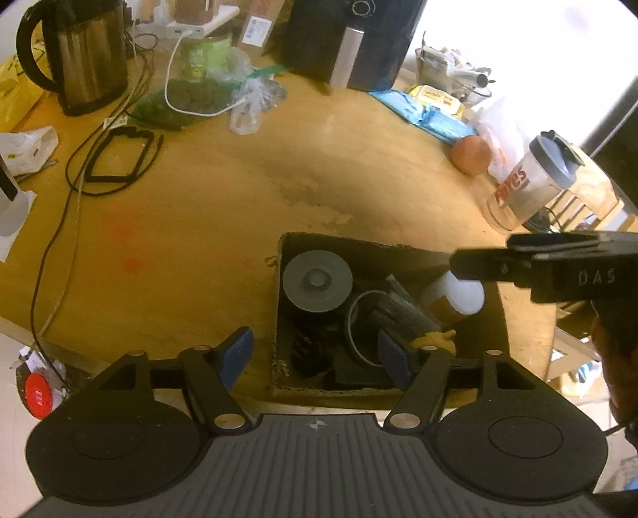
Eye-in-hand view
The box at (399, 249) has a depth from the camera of 10.8 inches.
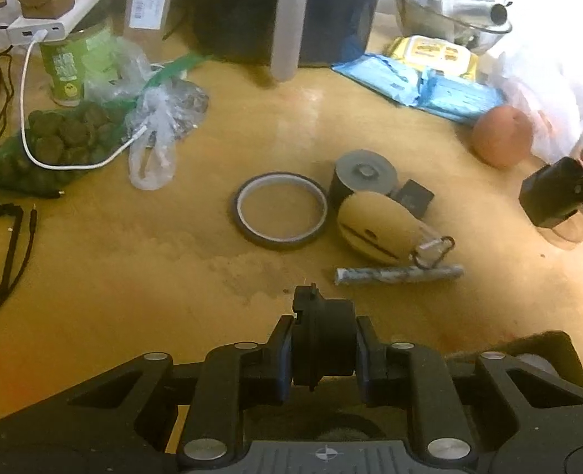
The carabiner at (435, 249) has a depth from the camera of 13.0 inches.
